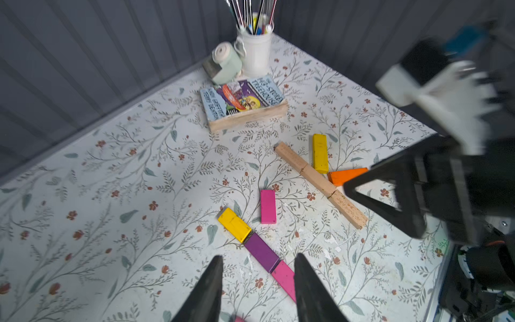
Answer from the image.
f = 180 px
L/R of the yellow block seen at <235, 225> w.r.t. gripper	left
vertical aim offset for the book, gripper frame	up: 0.3 in
distance from fingertips to the purple block seen at <261, 252>	9.3 in
the orange block seen at <338, 177> side relative to gripper (left/right)	right
the book horizontal side vs hand	left
left/right shift for the magenta block seen at <269, 215>	right: 0.9 in
